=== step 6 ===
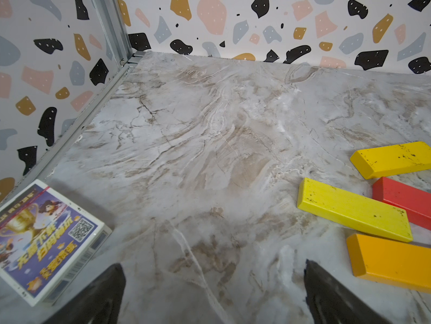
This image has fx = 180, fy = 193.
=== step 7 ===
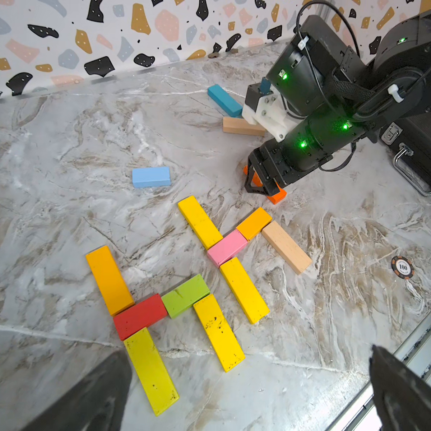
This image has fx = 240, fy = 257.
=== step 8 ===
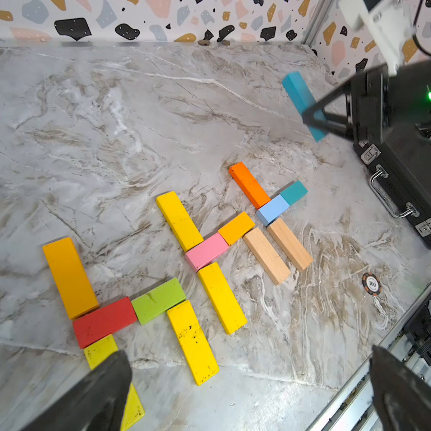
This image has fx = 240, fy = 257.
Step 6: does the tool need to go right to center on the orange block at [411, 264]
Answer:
Yes
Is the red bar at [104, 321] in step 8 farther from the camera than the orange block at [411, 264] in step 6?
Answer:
Yes
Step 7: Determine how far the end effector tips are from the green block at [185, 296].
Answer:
254 mm
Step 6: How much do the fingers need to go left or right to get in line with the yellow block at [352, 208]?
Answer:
129 mm to the right
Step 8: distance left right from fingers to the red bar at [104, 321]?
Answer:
164 mm to the left
